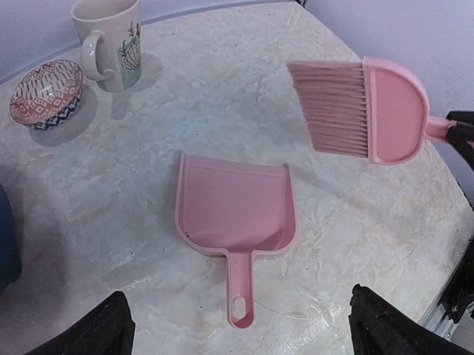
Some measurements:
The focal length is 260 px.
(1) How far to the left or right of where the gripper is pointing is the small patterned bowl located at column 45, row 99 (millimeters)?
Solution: Left by 293 mm
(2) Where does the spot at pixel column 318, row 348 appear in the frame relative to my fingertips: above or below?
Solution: Below
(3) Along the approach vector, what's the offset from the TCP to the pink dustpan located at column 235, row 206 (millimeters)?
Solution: About 207 mm
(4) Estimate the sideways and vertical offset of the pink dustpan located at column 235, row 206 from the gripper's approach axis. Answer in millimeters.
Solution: Left by 2 mm and down by 84 mm
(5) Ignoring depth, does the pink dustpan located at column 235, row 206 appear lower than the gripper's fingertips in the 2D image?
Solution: No
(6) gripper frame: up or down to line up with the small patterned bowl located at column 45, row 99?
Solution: Up
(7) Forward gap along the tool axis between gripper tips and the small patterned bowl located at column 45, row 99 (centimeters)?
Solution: About 27.2 cm
